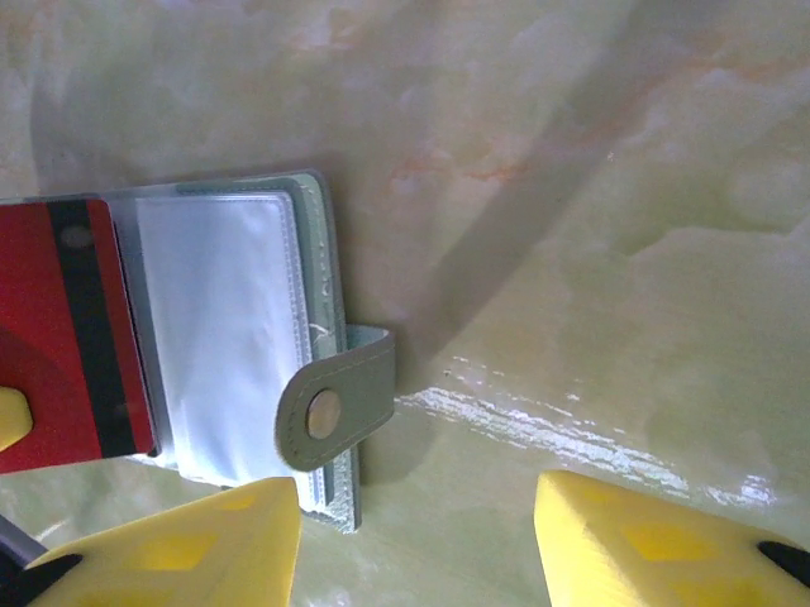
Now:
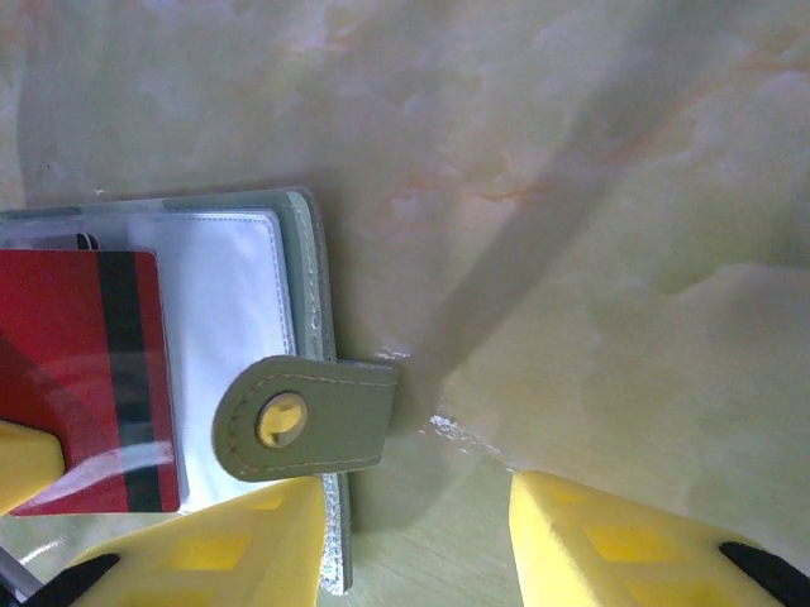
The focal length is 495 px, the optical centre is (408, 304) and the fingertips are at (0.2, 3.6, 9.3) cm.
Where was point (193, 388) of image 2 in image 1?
[198, 358]
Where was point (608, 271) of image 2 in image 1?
[577, 237]
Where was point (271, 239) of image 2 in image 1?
[281, 217]
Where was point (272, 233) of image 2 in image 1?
[283, 211]
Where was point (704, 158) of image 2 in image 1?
[654, 140]
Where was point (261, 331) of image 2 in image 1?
[270, 300]
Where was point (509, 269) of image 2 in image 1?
[493, 238]
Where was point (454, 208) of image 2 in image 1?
[446, 186]
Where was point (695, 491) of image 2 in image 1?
[652, 421]
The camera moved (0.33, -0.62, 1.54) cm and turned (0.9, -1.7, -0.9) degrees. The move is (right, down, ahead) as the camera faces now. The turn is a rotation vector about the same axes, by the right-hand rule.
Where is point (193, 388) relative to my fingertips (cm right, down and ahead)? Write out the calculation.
Same point in image 1: (198, 358)
Lens distortion: small
With the camera's turn undone = (198, 358) rotated by (-0.9, 1.7, 0.9) degrees = (214, 362)
Parallax in y = 362 - 388 = -26 px
Pixels from centre = 362 - 304 = 58 px
Depth = (focal length · move down - pixels from centre · move ahead) / parallax = (495 · (-0.62) - 58 · 1.54) / (-26) = (-306.9 - 89.32) / (-26) = -396.22 / (-26) = 15.2 cm
Right of the camera = (x - centre x) · depth / focal length = (193 - 408) · 15.2 / 495 = -6.6 cm
Down from the camera = (y - centre y) · depth / focal length = (388 - 304) · 15.2 / 495 = 2.6 cm
Offset = (right, down, depth) - fingertips = (-6.6, 2.6, 15.2) - (0.2, 3.6, 9.3) = (-6.8, -1.0, 5.9) cm
Would closing now pinch that exact spot? no
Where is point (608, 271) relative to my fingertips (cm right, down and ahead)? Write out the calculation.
Same point in image 1: (577, 237)
Lens distortion: small
With the camera's turn undone = (577, 237) rotated by (-0.9, 1.7, 0.9) degrees = (594, 247)
Parallax in y = 247 - 271 = -24 px
Pixels from centre = 247 - 304 = -57 px
Depth = (focal length · move down - pixels from centre · move ahead) / parallax = (495 · (-0.62) - (-57) · 1.54) / (-24) = (-306.9 - (-87.78)) / (-24) = -219.12 / (-24) = 9.1 cm
Right of the camera = (x - centre x) · depth / focal length = (608 - 408) · 9.1 / 495 = 3.7 cm
Down from the camera = (y - centre y) · depth / focal length = (271 - 304) · 9.1 / 495 = -0.6 cm
Offset = (right, down, depth) - fingertips = (3.7, -0.6, 9.1) - (0.2, 3.6, 9.3) = (3.5, -4.2, -0.2) cm
Would closing now pinch that exact spot? no
